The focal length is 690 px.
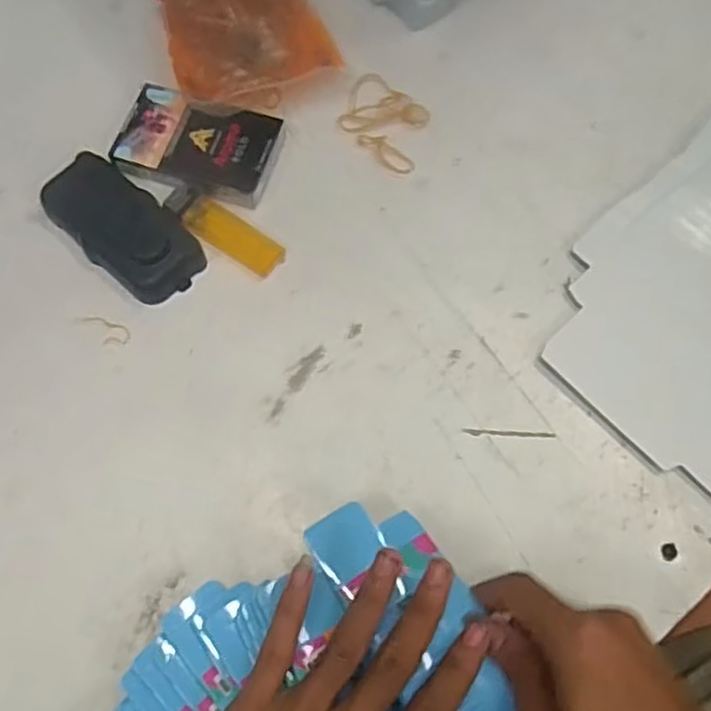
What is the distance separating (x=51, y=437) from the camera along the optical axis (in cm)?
39.7

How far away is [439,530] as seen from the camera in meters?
0.38

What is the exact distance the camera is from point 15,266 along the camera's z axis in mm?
431

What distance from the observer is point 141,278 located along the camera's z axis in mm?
407

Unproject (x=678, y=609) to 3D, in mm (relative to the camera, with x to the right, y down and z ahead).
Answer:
(170, 134, 364)

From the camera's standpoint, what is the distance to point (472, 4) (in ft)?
1.70

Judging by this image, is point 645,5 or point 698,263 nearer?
point 698,263

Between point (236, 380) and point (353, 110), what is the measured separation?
0.20 meters

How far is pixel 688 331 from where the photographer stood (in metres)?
0.41

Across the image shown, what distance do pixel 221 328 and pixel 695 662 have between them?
1.166ft

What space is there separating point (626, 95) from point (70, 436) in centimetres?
42.8

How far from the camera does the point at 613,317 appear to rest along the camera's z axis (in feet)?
1.36

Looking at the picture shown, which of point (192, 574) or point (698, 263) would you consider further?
point (698, 263)

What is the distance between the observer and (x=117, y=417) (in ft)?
1.32

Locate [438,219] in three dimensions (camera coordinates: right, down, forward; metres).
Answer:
(0.054, -0.089, 0.450)

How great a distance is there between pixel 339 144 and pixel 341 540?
25.8 centimetres

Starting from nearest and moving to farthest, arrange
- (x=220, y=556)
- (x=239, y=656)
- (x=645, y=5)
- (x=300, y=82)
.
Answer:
1. (x=239, y=656)
2. (x=220, y=556)
3. (x=300, y=82)
4. (x=645, y=5)

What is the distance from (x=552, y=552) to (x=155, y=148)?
1.110 feet

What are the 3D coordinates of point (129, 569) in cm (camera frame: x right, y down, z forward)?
(-12.0, 11.4, 36.7)

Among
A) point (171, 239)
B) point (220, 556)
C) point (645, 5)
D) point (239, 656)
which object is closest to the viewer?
point (239, 656)

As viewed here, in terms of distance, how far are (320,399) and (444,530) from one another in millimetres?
101

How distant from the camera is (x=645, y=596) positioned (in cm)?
36.3

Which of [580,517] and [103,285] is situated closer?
[580,517]
